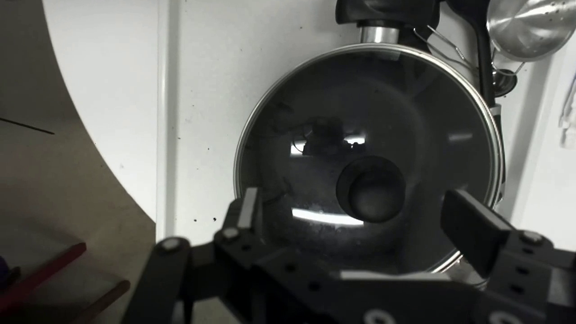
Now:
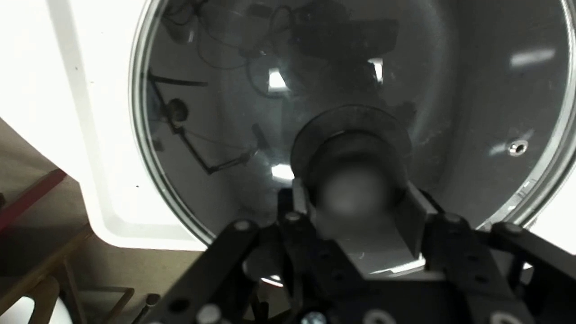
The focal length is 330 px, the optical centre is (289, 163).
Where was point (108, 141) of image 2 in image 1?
[180, 181]
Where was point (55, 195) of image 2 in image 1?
[70, 270]
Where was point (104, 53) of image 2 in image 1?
[192, 118]
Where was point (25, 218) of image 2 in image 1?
[34, 294]
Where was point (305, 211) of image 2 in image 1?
on the gripper
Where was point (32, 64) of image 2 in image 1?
[140, 124]
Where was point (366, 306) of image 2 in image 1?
on the gripper
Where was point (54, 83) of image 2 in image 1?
[151, 138]
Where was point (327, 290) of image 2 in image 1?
on the gripper
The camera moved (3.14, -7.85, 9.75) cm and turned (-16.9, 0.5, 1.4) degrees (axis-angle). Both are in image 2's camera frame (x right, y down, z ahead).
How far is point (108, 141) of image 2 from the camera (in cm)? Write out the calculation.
Match in image 1: (180, 181)
Lens distortion: small
Without the rotation = (180, 181) rotated by (16.9, -0.5, -1.4) degrees = (173, 85)
Parallax in x = 173 - 108 = 65 px
Pixels from centre = 173 - 289 = -116 px
Depth = (focal length * move right - pixels from centre * move ahead) / parallax = (330 * 3.14 - (-116) * 9.75) / 65 = (1036.2 - (-1131)) / 65 = 2167.2 / 65 = 33.3 cm
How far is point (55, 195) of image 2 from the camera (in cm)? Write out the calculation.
Match in image 1: (70, 270)
Lens distortion: small
Without the rotation = (70, 270) rotated by (16.9, -0.5, -1.4) degrees = (79, 174)
Parallax in x = 79 - 55 = 24 px
Pixels from centre = 79 - 289 = -210 px
Depth = (focal length * move right - pixels from centre * move ahead) / parallax = (330 * 3.14 - (-210) * 9.75) / 24 = (1036.2 - (-2047.5)) / 24 = 3083.7 / 24 = 128.5 cm
